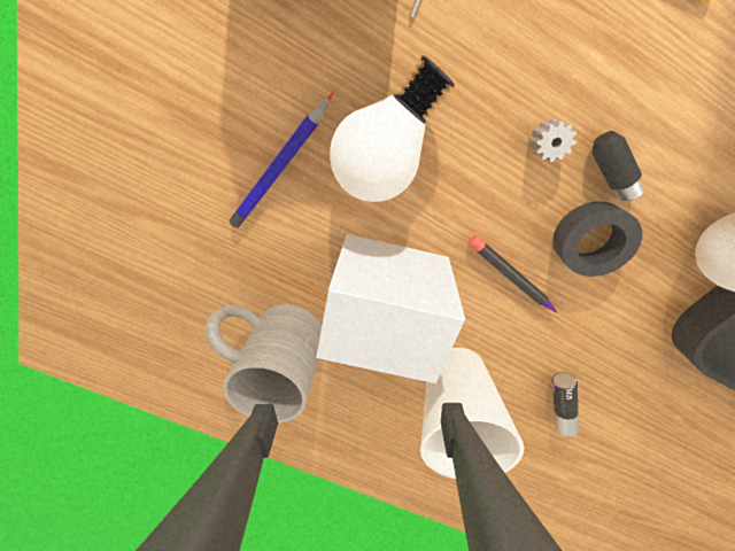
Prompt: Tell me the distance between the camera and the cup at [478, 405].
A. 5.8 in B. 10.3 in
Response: B

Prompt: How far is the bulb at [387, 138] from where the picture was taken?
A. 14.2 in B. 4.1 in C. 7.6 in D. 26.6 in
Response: C

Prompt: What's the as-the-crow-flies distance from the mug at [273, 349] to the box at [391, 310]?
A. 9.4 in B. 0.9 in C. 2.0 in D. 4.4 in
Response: D

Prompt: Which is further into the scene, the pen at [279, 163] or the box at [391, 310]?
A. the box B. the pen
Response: B

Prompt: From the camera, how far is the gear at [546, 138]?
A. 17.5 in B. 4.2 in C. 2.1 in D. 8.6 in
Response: D

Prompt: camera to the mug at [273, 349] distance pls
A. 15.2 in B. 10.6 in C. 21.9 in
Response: B

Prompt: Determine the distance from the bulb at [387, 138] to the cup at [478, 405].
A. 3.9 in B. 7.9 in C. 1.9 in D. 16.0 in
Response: B

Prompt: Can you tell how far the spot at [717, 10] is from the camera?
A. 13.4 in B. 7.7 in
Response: B

